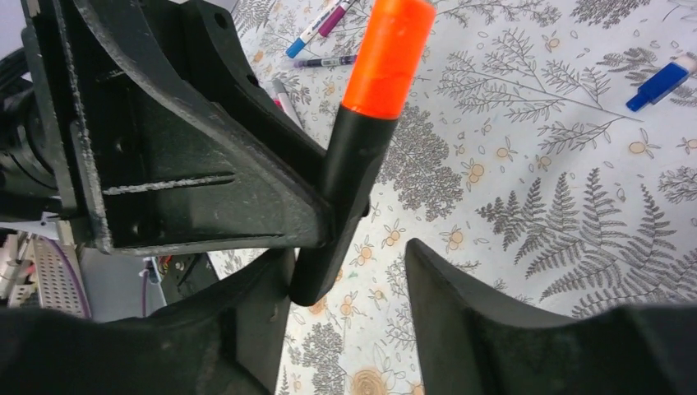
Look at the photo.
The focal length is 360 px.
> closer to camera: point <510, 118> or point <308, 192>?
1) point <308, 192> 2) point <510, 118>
1
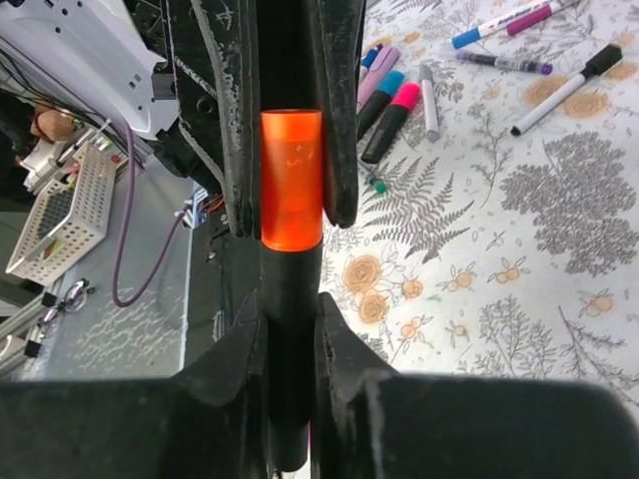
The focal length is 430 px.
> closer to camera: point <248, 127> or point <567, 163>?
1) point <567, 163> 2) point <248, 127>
2
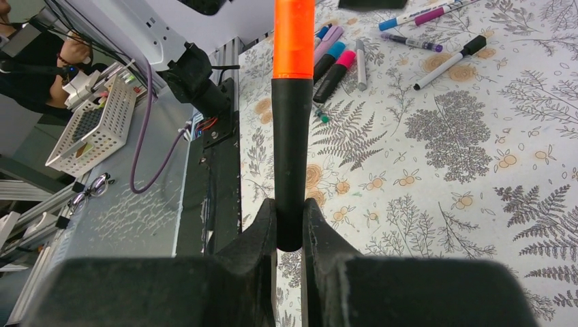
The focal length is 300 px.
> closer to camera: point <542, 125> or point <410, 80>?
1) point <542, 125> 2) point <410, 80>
1
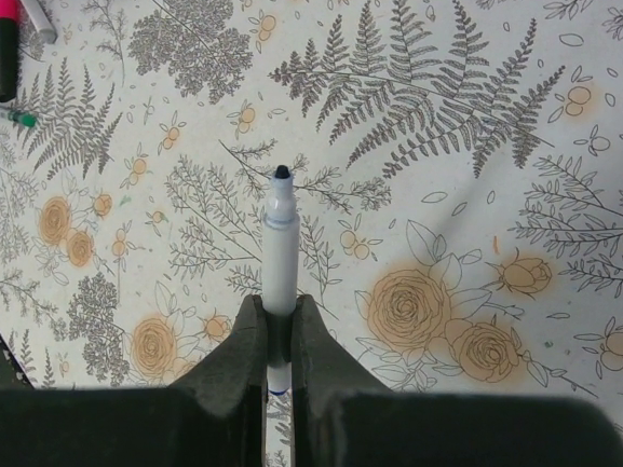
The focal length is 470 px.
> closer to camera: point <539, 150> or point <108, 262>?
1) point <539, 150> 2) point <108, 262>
1
